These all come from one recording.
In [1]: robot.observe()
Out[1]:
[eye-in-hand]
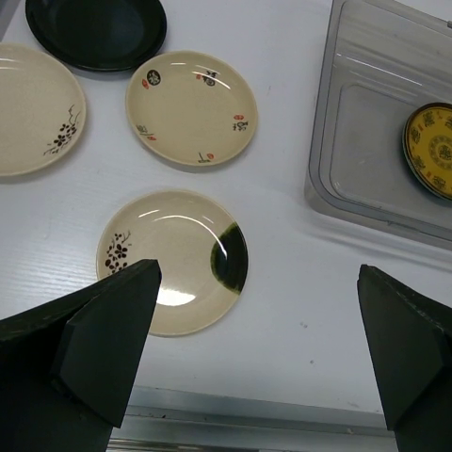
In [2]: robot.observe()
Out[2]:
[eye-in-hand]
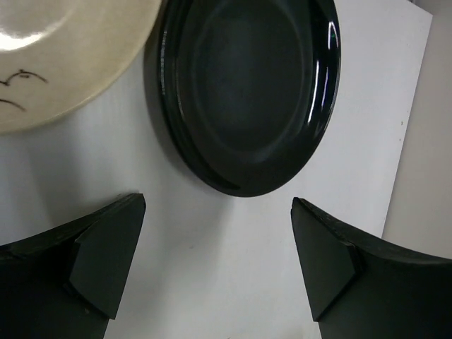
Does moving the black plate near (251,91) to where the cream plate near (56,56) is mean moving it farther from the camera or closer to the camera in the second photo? closer
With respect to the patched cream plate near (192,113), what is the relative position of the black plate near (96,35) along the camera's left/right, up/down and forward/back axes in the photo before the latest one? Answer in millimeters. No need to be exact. left by 111 mm, up by 89 mm, back by 13 mm
